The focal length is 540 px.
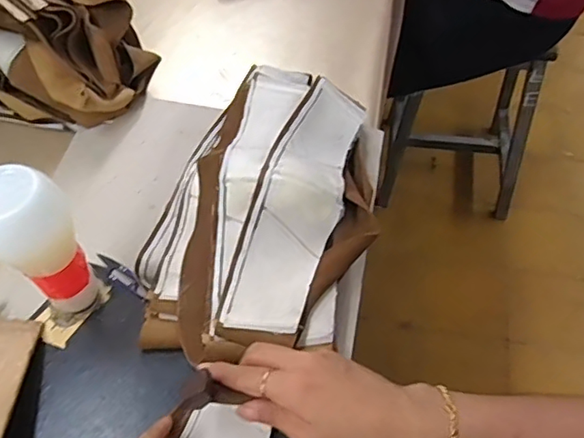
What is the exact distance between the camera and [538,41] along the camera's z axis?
101.9 cm

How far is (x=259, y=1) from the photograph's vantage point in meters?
0.842

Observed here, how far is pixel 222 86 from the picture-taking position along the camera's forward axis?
2.462 ft

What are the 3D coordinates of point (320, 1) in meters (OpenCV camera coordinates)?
(0.044, -0.333, 0.832)

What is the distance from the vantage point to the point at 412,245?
4.789 feet

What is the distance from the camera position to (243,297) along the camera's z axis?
1.708 ft

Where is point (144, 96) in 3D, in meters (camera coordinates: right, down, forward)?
(-0.194, -0.161, 0.713)

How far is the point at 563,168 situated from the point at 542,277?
0.336 metres

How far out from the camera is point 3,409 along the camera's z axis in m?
0.458

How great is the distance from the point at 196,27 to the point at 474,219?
93.0 centimetres

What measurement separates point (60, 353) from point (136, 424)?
104 millimetres

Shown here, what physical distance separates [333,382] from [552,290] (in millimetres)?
1145

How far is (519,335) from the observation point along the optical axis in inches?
49.25

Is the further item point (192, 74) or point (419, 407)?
point (192, 74)

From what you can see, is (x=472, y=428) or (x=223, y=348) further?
(x=223, y=348)

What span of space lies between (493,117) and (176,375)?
134.1 cm

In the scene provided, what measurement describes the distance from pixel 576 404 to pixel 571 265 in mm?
1122

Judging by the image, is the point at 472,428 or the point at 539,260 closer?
the point at 472,428

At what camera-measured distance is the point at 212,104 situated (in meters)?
0.729

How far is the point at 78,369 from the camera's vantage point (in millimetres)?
507

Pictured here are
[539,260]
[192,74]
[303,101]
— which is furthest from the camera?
[539,260]

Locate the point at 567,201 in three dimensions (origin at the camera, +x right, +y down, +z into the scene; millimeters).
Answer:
(735, -46, 1452)

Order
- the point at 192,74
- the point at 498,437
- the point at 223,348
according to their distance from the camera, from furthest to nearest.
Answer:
1. the point at 192,74
2. the point at 223,348
3. the point at 498,437
